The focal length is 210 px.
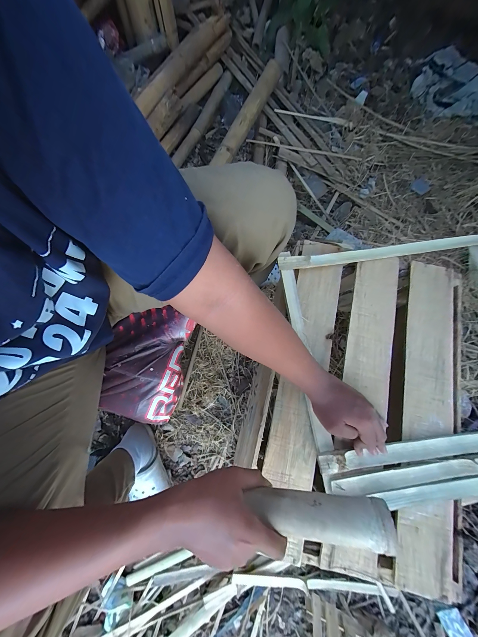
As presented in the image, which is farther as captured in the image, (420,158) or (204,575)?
(420,158)

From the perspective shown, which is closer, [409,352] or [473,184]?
[409,352]

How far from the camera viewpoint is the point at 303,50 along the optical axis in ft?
2.88

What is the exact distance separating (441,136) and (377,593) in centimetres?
172.7

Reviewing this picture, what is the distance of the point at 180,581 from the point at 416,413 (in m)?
0.74

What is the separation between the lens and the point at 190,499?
0.24m

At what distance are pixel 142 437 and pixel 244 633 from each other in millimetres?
580

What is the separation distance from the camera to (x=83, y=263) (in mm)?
241

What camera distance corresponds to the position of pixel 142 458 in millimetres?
584

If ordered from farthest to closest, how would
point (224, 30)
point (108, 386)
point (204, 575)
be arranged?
point (224, 30) > point (204, 575) > point (108, 386)

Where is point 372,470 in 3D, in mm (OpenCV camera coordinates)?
(228, 260, 364)

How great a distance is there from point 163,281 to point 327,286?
0.37 metres

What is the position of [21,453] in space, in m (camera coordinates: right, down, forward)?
(-0.301, 0.187, 0.294)

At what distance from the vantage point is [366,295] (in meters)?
0.45

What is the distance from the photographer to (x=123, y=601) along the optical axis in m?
0.56

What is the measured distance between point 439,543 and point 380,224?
940 millimetres

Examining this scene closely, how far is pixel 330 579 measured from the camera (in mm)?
593

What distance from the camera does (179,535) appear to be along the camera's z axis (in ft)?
0.75

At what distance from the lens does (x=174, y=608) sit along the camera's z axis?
56.8cm

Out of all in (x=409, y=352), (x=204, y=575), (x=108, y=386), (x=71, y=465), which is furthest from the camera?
(x=204, y=575)

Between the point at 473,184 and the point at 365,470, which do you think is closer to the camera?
the point at 365,470

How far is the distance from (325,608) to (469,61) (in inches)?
90.20

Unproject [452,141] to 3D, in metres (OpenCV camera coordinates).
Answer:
(0.977, -0.809, 0.973)
